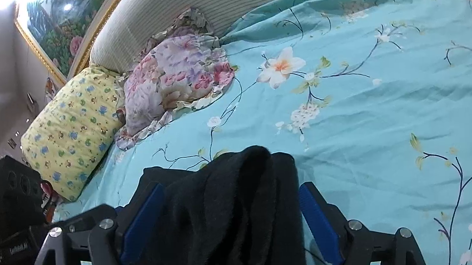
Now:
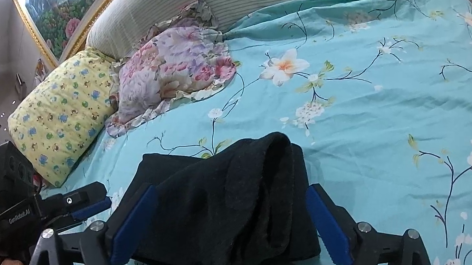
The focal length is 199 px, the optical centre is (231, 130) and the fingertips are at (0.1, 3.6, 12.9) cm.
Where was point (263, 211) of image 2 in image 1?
[241, 229]
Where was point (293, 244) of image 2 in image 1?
[274, 262]
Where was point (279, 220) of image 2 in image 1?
[258, 238]
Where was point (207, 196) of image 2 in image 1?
[188, 212]
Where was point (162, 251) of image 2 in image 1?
[156, 263]
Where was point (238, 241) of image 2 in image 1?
[214, 258]
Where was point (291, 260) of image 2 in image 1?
out of view
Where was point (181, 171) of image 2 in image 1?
[169, 187]
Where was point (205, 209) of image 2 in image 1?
[190, 224]
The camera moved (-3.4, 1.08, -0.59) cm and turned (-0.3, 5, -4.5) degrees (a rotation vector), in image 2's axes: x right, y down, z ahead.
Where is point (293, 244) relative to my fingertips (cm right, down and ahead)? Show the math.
In image 1: (274, 262)
Lens distortion: too large to triangulate
Depth by eye ≈ 13.1 cm
Right of the camera ≈ 4.8 cm
Down from the camera ≈ 9.0 cm
Offset = (right, down, depth) - fingertips = (4.8, 9.0, 13.1) - (0.1, 3.6, 12.9) = (4.7, 5.4, 0.2) cm
Between the fingers? no
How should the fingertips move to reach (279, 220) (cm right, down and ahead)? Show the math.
In image 1: (258, 238)
Lens distortion: noticeable, but triangulation still works here
Without the rotation = (258, 238) rotated by (0.3, -5, 4.5) degrees = (232, 237)
Shift in x = 232 - 279 = -47 px
Pixels from centre = 232 - 231 = 1 px
Depth = (focal length · move right - pixels from centre · move ahead) / shift = (199 · (-3.4) - 1 · (-0.59)) / (-47) = (-676.6 - (-0.59)) / (-47) = -676.01 / (-47) = 14.4 cm
Right of the camera ≈ 3.9 cm
Down from the camera ≈ 7.2 cm
Offset = (right, down, depth) - fingertips = (3.9, 7.2, 14.4) - (0.1, 3.6, 12.9) = (3.8, 3.6, 1.5) cm
Between the fingers? no
